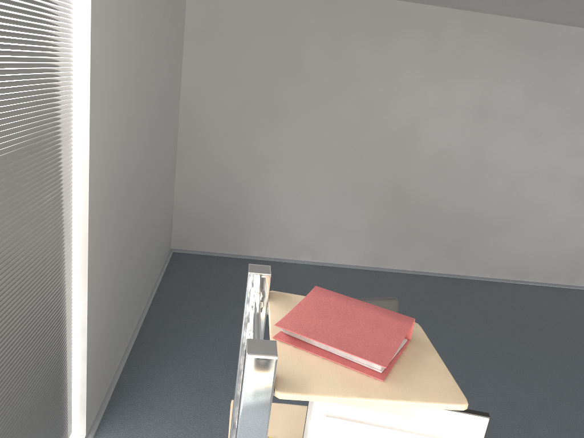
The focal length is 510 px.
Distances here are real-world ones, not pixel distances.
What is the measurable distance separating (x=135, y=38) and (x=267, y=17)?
7.86 feet

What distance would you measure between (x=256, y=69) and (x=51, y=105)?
3495 millimetres

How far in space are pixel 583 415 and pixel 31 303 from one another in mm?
3821

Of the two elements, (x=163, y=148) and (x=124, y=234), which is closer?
(x=124, y=234)

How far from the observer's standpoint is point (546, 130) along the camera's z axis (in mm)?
5751

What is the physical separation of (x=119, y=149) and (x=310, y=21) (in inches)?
119

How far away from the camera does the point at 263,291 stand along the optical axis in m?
1.60

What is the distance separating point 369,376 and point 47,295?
1.61m

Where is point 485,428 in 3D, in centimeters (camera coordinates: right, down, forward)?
(55, 59, 144)

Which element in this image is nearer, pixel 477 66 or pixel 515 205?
pixel 477 66

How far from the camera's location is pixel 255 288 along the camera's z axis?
160 centimetres

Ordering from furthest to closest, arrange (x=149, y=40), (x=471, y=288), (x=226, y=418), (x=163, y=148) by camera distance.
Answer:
1. (x=471, y=288)
2. (x=163, y=148)
3. (x=149, y=40)
4. (x=226, y=418)

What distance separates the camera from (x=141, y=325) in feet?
13.7

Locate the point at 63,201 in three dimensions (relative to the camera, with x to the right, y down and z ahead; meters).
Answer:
(-1.05, -0.08, 2.33)

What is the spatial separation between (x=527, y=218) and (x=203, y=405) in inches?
178

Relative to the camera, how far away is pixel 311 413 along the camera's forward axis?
1.50m

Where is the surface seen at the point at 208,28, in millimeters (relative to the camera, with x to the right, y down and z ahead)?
(-855, -1952, 5176)

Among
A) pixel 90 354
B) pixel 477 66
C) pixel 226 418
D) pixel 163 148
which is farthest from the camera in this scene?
pixel 477 66

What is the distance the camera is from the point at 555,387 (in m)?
4.09

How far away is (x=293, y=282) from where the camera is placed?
543cm

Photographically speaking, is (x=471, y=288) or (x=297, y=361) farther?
(x=471, y=288)

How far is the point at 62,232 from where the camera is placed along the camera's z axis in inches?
93.0

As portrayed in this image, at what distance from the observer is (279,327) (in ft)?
4.50
